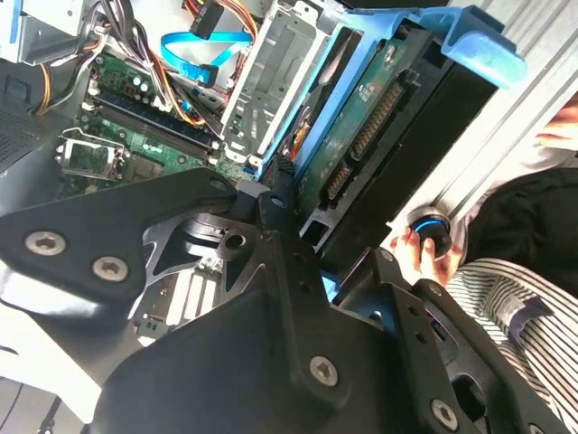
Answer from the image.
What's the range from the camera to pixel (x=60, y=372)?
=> 6.3 centimeters.
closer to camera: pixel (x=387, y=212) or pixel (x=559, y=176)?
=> Pixel (x=387, y=212).
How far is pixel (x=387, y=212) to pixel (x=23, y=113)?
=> 44.3 centimeters.
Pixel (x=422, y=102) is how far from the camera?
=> 10.6 centimeters.
